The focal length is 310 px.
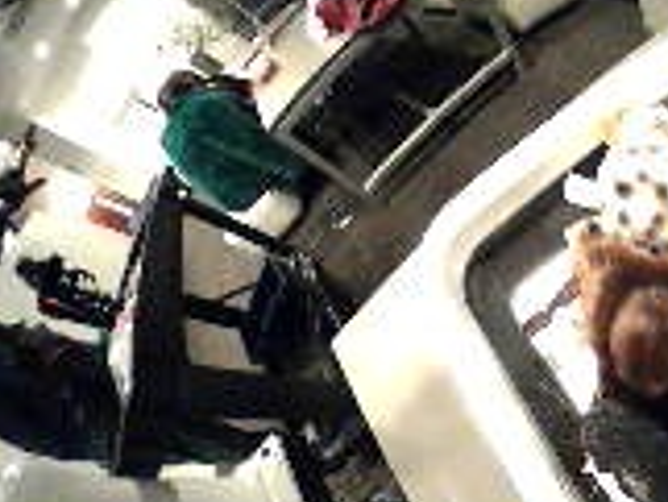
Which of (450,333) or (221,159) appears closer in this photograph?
(450,333)

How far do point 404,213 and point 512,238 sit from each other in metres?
1.210

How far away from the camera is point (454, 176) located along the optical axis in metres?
1.280

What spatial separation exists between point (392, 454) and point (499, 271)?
9.01 inches

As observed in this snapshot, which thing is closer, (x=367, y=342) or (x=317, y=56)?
(x=367, y=342)

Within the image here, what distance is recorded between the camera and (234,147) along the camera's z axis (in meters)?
1.701

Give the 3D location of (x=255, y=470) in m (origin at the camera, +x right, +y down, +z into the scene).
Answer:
(-0.122, 0.268, 0.352)

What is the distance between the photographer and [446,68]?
163.3cm

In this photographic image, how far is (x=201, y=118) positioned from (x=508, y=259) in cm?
171.0

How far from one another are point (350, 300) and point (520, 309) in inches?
48.29

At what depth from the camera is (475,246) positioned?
0.664ft

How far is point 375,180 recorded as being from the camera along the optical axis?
1.406 m

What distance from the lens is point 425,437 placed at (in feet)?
0.891

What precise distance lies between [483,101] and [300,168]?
1.044 metres

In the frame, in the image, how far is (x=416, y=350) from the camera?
32.1cm

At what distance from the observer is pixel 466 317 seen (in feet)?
0.584

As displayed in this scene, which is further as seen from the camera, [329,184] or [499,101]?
[329,184]

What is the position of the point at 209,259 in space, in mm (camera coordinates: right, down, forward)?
(-1112, 41, 2885)

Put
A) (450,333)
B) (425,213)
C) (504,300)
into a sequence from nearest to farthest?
(450,333) < (504,300) < (425,213)

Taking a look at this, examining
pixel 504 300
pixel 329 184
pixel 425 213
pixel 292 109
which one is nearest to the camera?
pixel 504 300

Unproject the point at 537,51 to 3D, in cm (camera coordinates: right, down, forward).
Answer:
(89.6, -108.3, 126.4)

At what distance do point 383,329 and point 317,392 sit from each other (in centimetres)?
35.4

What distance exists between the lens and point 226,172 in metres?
1.751
